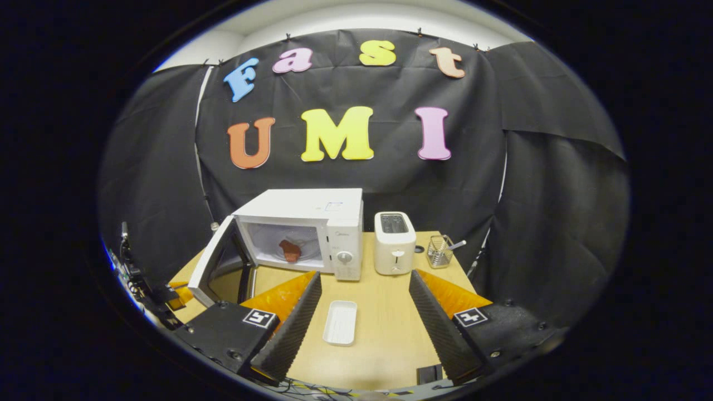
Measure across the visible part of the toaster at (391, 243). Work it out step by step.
Actual size ~ 12.1 cm
Edges: (375, 243), (415, 243)
Apparent size = 415 - 375 = 40 px
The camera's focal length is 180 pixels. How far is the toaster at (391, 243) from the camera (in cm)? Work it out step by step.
Distance from the camera = focal length * actual size / apparent size = 180 * 12.1 / 40 = 54.5 cm
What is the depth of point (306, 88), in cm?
70.9
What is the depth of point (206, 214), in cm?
88.1
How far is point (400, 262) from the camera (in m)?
0.520
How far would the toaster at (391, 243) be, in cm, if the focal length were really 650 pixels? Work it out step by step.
Distance from the camera = focal length * actual size / apparent size = 650 * 12.1 / 40 = 196.6 cm
